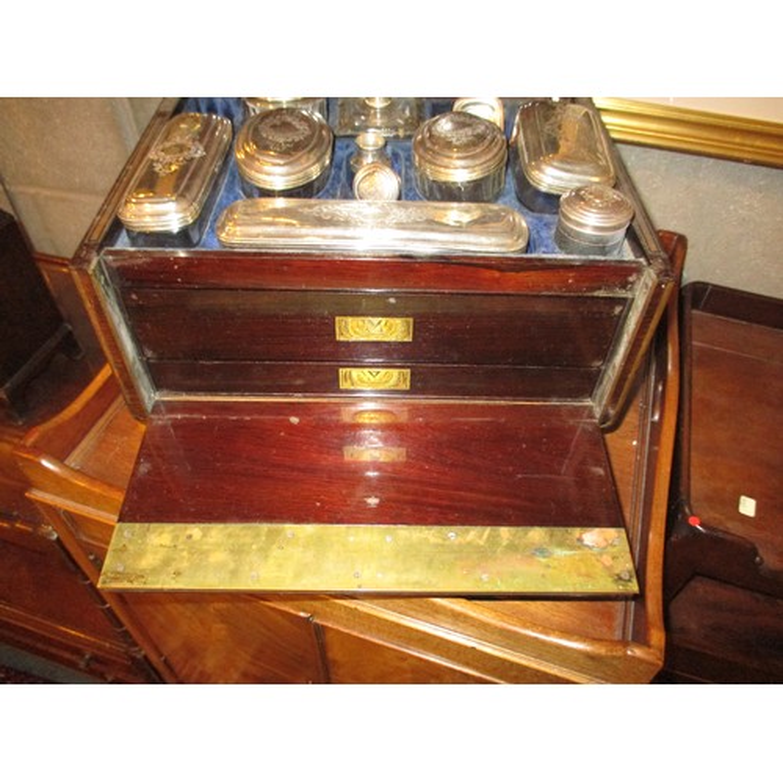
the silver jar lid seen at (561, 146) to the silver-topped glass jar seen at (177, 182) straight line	241 mm
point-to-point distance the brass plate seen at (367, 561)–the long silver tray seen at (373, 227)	192 mm
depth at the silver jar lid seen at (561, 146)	525 mm
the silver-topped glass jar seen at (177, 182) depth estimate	493 mm
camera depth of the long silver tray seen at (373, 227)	478 mm
